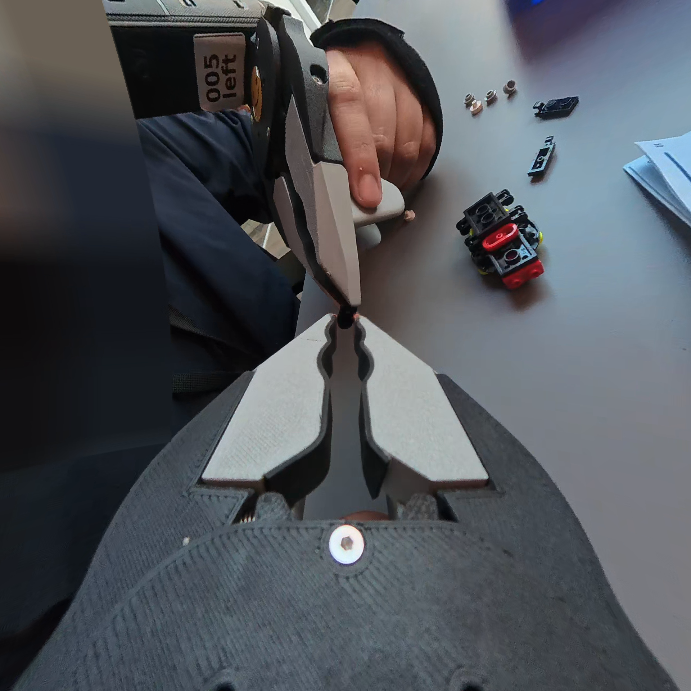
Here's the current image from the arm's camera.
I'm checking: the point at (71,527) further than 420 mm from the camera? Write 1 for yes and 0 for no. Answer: 0
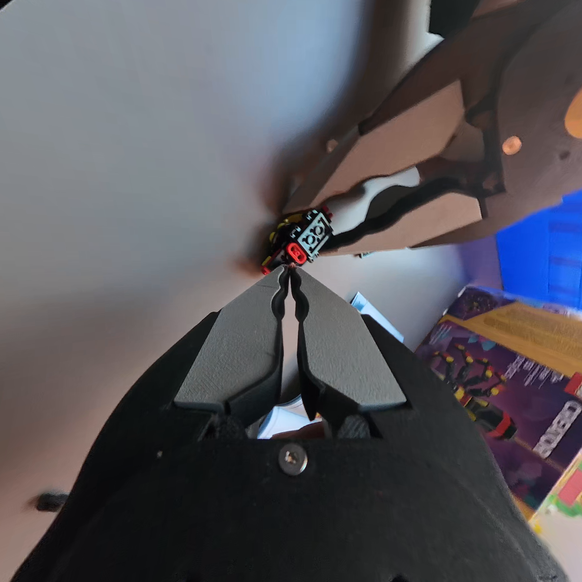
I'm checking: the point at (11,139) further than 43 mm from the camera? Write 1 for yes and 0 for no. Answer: 1
